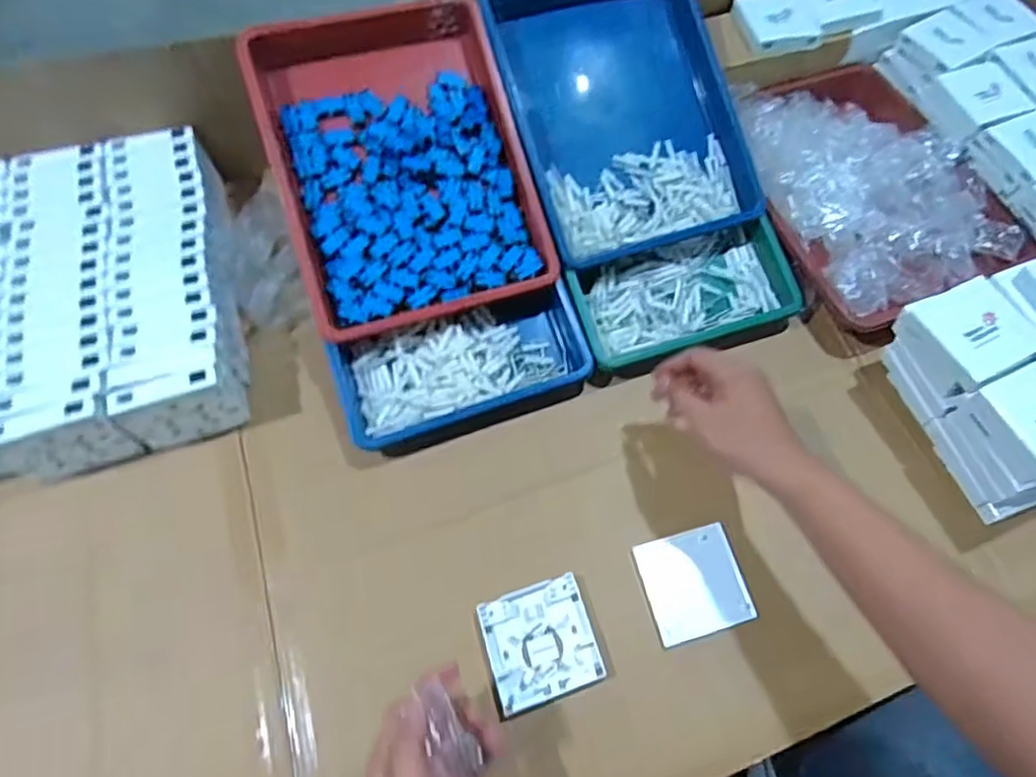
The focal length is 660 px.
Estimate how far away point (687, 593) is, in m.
0.58
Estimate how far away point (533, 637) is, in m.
0.55
